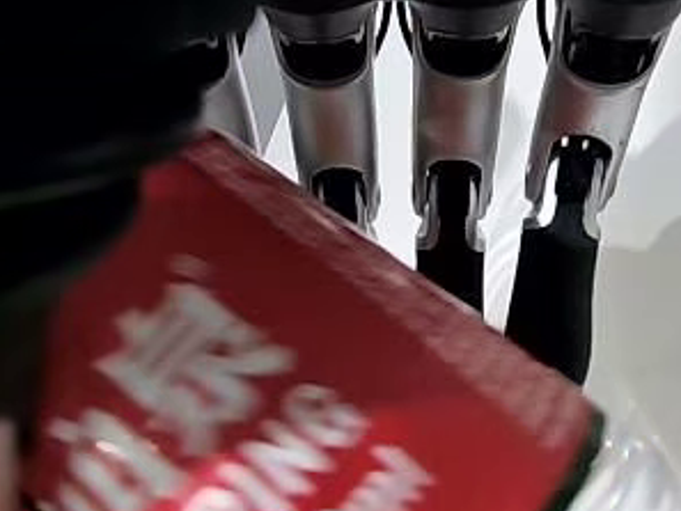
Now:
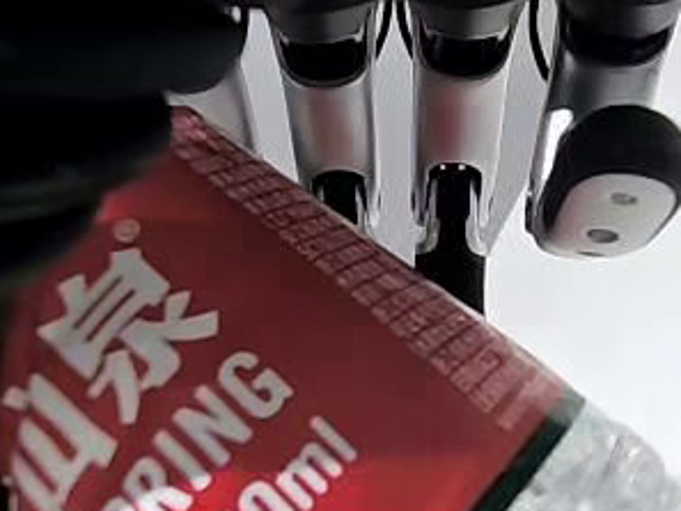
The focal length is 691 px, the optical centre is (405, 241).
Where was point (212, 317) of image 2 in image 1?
moved
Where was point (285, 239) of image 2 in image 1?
on the gripper
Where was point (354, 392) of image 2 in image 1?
moved
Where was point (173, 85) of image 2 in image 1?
on the gripper
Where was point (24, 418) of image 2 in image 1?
moved
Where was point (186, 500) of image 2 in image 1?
moved
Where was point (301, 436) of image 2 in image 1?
moved
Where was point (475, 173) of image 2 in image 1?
on the gripper
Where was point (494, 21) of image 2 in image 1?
on the gripper
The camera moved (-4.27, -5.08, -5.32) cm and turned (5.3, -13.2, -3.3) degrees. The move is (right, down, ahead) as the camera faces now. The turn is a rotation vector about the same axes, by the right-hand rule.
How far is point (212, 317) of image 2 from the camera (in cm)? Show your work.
Match in image 1: it moved, so can't triangulate
Estimated depth ≈ 7.3 cm
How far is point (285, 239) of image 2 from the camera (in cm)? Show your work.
Match in image 1: it moves with the camera, so can't triangulate
Estimated depth ≈ 8.3 cm
